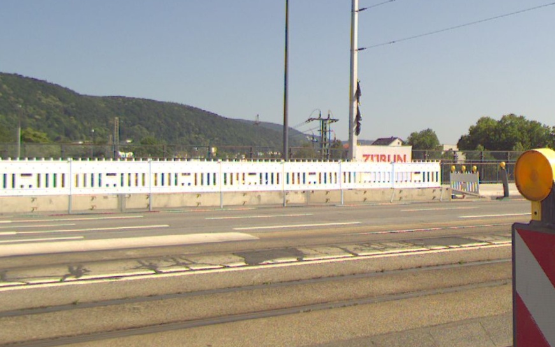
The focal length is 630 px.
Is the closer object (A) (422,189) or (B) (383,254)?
(B) (383,254)

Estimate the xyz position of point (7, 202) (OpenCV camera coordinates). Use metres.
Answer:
(-7.01, 0.71, 17.49)

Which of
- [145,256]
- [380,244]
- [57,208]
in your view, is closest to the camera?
[145,256]

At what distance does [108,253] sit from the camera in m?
8.18

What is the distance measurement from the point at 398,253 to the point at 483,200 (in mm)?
13481

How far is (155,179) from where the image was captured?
19229mm

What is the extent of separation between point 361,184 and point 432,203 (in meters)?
3.70

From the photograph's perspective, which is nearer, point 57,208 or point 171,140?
point 57,208

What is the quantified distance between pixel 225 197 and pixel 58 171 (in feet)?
15.8

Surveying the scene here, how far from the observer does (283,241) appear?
9.11 metres

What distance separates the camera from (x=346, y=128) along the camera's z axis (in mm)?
26096

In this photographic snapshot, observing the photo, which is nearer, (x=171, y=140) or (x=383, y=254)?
(x=383, y=254)

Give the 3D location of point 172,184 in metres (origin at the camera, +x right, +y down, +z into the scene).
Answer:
(-3.10, 0.29, 19.44)

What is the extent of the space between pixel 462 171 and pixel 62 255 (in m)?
20.6

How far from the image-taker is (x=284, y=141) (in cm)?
2495

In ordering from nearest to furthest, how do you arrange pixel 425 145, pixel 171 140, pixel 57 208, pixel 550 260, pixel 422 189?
pixel 550 260
pixel 57 208
pixel 422 189
pixel 171 140
pixel 425 145

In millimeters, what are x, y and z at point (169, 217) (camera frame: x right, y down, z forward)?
(-2480, 963, 15109)

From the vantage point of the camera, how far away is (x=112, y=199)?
18.5 m

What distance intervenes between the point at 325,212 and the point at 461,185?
1193 centimetres

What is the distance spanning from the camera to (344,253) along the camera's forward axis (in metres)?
7.75

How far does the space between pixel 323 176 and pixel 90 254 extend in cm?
1399

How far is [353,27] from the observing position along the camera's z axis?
85.6 feet

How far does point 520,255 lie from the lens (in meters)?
7.65
